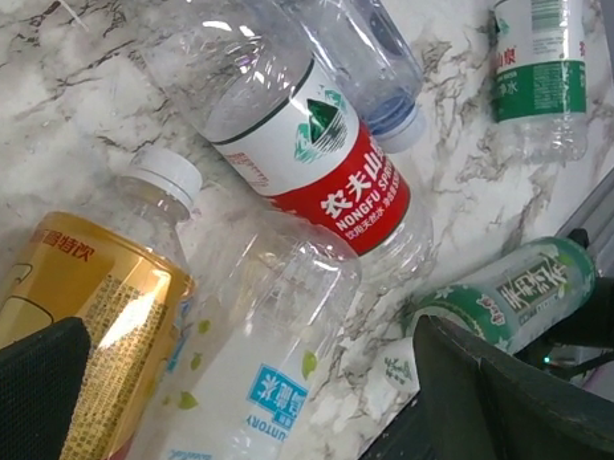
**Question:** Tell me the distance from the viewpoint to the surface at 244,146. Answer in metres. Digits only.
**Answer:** 0.253

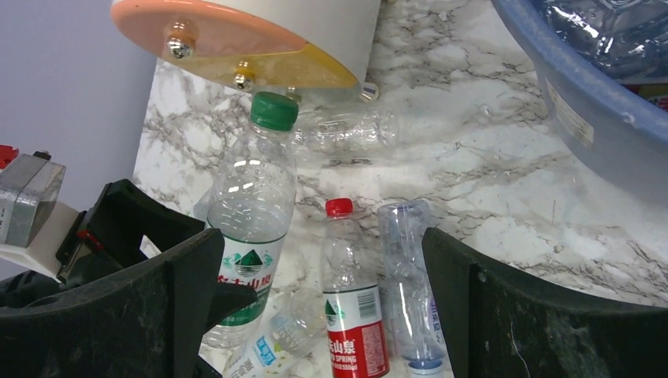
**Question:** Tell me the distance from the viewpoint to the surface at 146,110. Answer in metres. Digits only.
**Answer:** 0.714

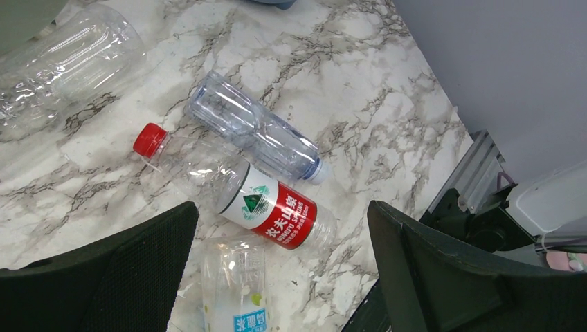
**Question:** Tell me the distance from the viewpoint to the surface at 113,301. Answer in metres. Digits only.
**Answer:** 0.080

